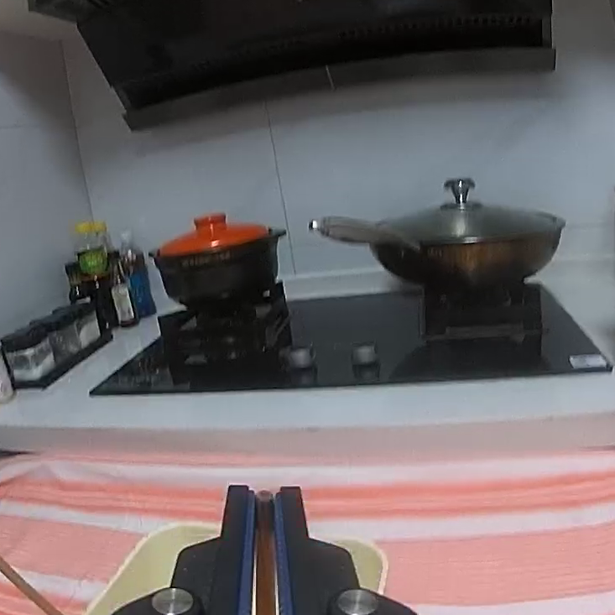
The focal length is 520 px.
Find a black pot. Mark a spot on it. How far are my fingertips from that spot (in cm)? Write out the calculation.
Where the fingertips would meet: pixel (264, 504), depth ≈ 12.9 cm
Black pot: pixel (234, 273), depth ≈ 82.6 cm
Ahead = object depth - fingertip depth = 82.6 - 12.9 = 69.7 cm
Right of the fingertips ≈ -4.2 cm
Down from the fingertips ≈ -18.1 cm
Total distance = sqrt(ahead^2 + right^2 + down^2) = sqrt(69.7^2 + (-4.2)^2 + (-18.1)^2) = 72.1 cm
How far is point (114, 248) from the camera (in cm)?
119.9
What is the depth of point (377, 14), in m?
0.741
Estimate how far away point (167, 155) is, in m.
1.110
